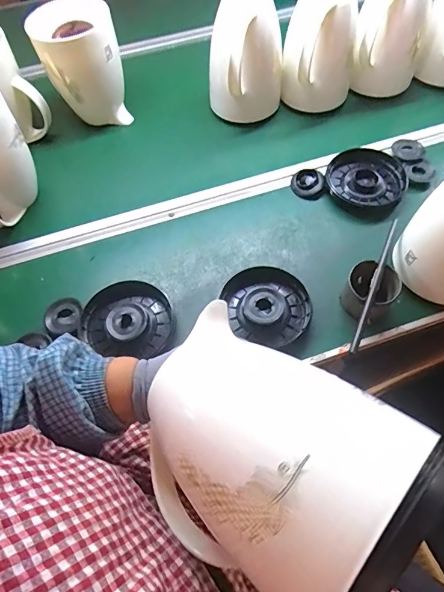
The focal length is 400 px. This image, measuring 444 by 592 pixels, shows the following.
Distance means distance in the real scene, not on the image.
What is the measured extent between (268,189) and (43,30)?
458 millimetres

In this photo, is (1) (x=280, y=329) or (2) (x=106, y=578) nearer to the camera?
(2) (x=106, y=578)

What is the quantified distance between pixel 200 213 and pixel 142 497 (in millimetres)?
477

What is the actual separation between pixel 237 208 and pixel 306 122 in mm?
274

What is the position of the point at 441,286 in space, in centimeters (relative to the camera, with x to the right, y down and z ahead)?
(31.4, -1.4, 56.6)

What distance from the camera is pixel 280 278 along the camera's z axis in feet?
1.99

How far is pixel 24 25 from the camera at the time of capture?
0.64 m

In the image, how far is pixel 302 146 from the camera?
31.82 inches

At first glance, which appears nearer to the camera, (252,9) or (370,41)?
(252,9)

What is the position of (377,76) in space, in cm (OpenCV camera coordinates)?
(30.7, -43.3, 78.3)

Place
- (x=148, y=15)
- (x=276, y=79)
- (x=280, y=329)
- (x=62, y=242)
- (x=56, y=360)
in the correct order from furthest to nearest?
(x=148, y=15) → (x=276, y=79) → (x=62, y=242) → (x=280, y=329) → (x=56, y=360)

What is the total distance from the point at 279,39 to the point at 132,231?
439 mm

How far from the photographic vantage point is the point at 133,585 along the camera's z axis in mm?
241

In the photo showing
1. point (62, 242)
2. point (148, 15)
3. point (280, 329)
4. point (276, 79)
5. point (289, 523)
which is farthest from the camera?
point (148, 15)

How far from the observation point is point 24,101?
702 mm

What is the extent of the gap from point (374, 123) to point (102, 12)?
1.823 ft

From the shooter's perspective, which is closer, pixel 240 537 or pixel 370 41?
pixel 240 537

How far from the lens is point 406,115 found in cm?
82.8

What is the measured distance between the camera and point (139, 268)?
2.105 ft

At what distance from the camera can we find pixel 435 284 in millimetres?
572

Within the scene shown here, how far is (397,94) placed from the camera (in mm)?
825

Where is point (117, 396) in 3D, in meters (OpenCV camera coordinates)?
(-0.094, 0.090, 0.356)

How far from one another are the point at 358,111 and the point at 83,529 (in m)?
0.87
